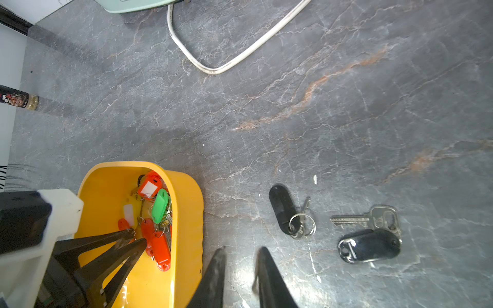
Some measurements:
Euclidean distance, fingertips → the black-tagged key at (282, 208)?
Answer:
Approx. 9.9cm.
